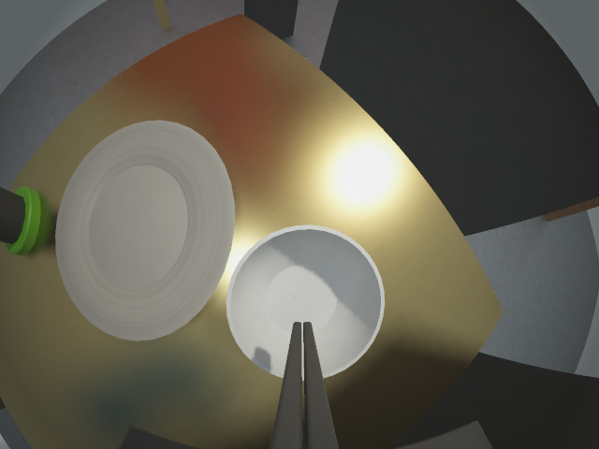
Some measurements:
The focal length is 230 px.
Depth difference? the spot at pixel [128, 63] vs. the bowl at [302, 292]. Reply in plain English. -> It's 1024 mm farther away.
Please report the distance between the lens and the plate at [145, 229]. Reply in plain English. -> Looks like 179 mm.
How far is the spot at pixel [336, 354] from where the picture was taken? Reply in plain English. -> Its depth is about 159 mm.
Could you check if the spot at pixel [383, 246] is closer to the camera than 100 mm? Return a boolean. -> false
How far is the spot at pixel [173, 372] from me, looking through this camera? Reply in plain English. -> 160 mm, roughly.
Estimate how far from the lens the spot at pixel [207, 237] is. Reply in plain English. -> The spot at pixel [207, 237] sits about 178 mm away.
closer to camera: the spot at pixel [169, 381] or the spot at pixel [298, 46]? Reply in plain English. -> The spot at pixel [169, 381] is nearer the lens.
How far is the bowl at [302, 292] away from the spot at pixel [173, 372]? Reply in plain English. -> Roughly 142 mm.
